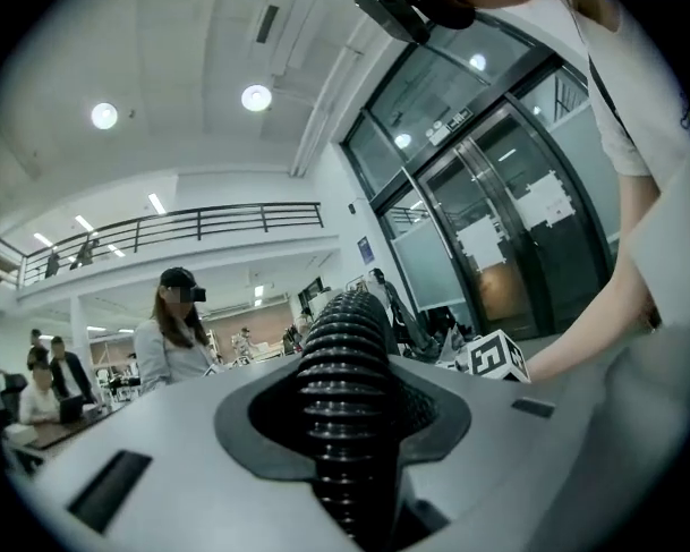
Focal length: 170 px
How far is the surface at 290,153 from me, looking through this camera? Round it.
about 3.8 m

What's the 3D distance the surface at 290,153 to the surface at 495,206? Round it.
about 4.6 m

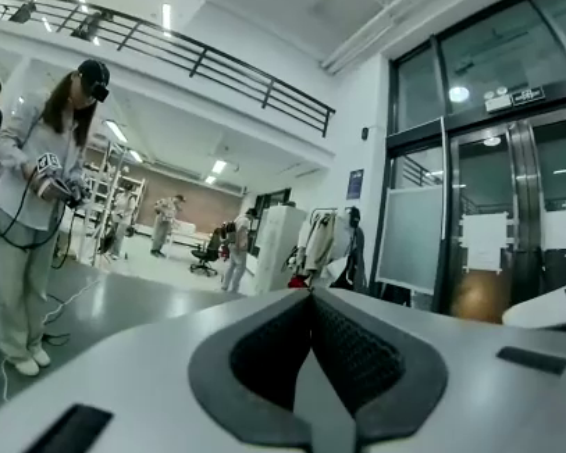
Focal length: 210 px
How far is the surface at 220,278 from me, looking through this camera? Round it.
about 4.9 m

What's the 3D distance the surface at 301,31 to the surface at 241,136? Round it.
about 2.8 m

